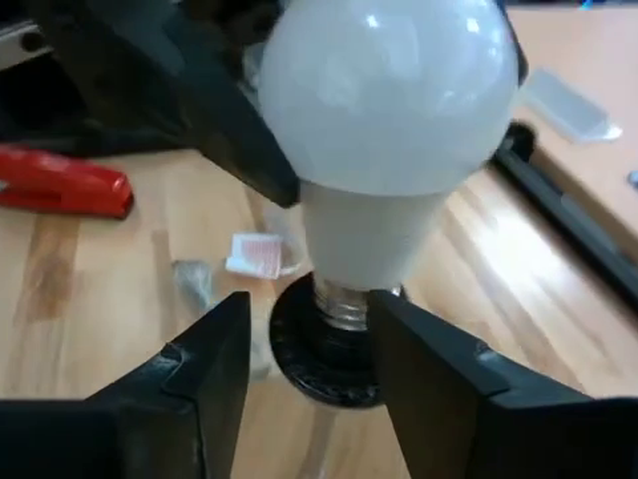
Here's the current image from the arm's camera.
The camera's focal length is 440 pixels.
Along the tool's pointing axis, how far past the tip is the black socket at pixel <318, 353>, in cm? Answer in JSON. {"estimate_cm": 2.4}
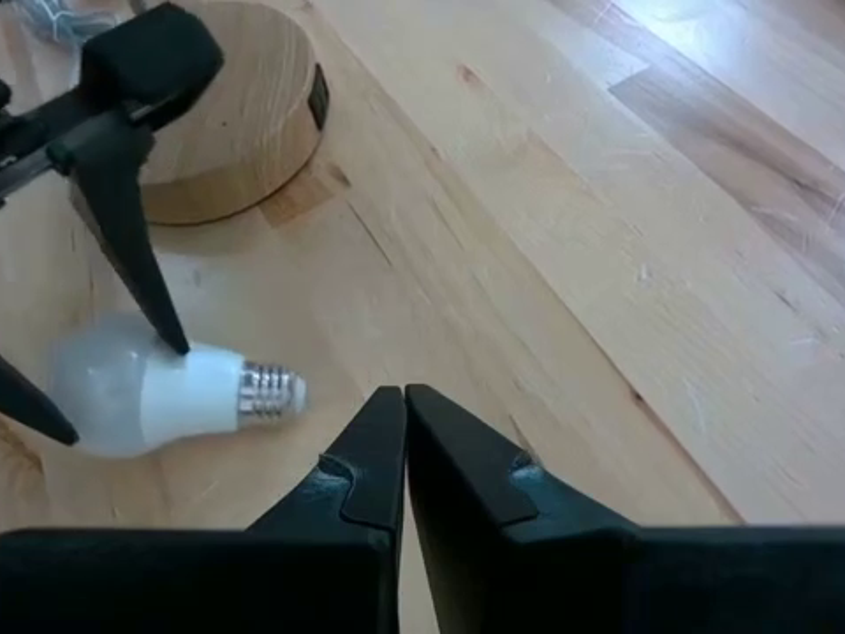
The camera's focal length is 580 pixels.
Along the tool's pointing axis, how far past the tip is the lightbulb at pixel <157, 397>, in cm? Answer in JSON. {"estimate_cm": 9.1}
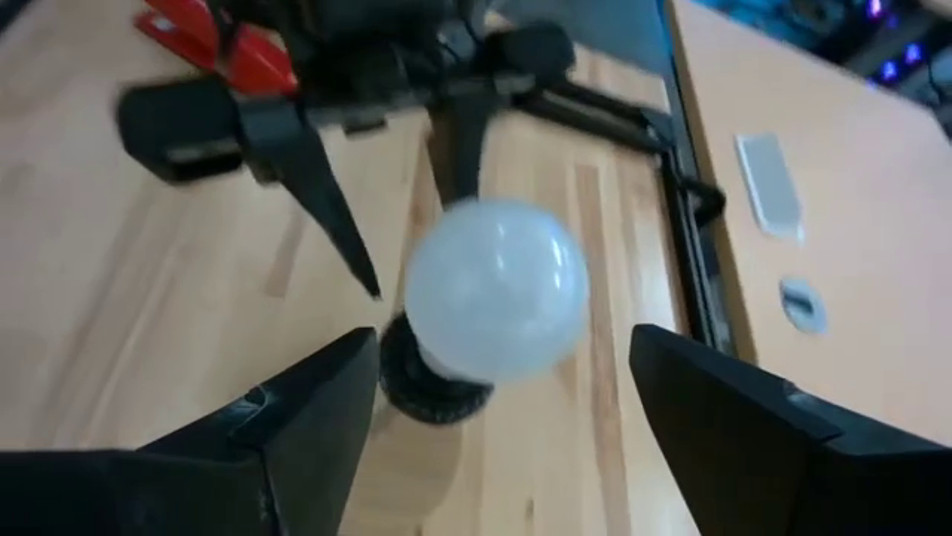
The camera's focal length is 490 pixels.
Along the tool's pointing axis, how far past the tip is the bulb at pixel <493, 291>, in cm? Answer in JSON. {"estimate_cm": 2.8}
